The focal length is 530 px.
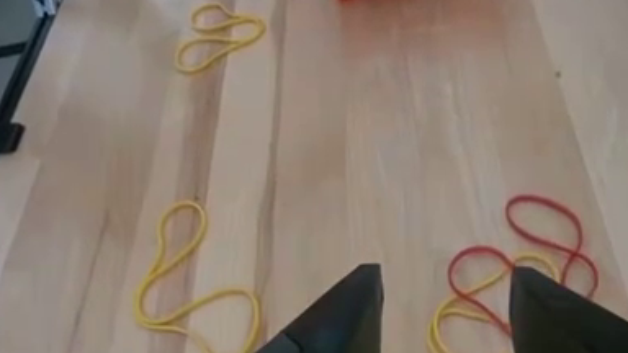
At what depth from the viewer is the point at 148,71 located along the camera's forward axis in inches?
17.81

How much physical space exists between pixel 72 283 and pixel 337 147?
0.18 meters

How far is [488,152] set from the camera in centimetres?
30.7

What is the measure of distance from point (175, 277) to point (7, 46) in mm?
364

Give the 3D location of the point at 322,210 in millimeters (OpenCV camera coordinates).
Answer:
(7, 20, 323)

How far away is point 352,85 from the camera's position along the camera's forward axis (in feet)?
1.23

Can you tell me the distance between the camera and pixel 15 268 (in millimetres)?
375

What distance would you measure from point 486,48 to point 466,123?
0.219ft

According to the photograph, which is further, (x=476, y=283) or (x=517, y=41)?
(x=517, y=41)

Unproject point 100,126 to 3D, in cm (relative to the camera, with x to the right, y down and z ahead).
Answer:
(-15.8, -3.7, 43.0)

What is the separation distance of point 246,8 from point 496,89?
0.23 meters

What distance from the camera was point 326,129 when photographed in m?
0.36

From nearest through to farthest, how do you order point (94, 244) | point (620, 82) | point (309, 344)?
point (309, 344)
point (620, 82)
point (94, 244)

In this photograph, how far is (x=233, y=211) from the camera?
0.34 metres

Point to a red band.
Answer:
(576,249)

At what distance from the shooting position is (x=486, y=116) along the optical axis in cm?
32.2

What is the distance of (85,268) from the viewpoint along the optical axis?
0.36m
